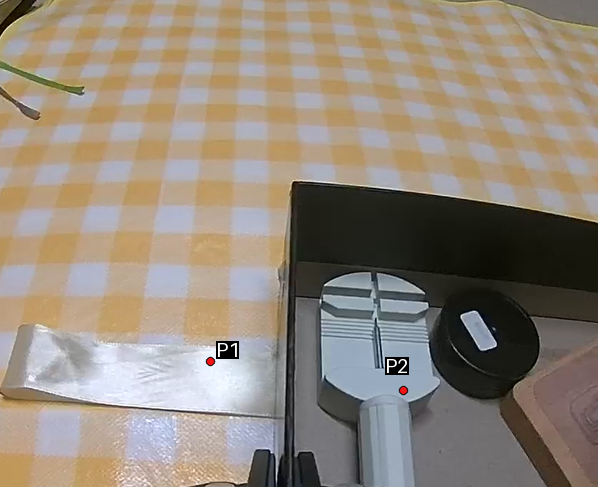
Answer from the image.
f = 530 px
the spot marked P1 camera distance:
22.2 centimetres
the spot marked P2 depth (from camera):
20.1 centimetres
